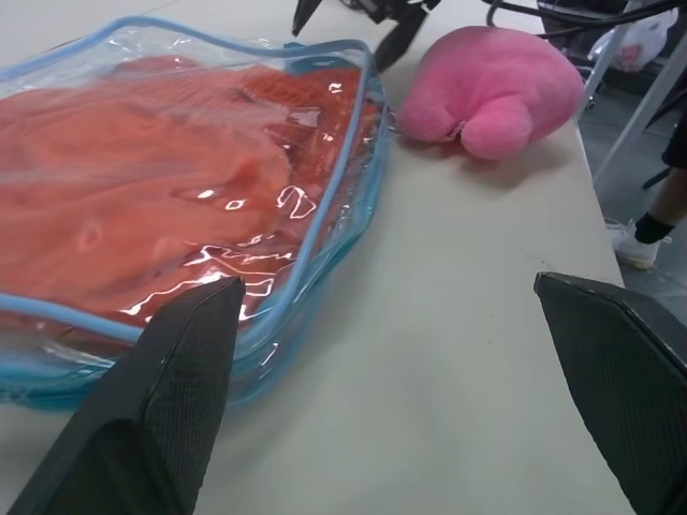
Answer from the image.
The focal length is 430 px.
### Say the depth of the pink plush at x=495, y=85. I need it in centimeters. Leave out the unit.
24.4

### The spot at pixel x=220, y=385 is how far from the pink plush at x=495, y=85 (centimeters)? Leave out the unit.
23.4

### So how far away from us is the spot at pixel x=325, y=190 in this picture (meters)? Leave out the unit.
0.179

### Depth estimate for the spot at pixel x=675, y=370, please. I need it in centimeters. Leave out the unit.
6.0

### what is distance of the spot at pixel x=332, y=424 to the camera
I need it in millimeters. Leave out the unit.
129

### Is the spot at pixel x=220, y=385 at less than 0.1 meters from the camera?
yes

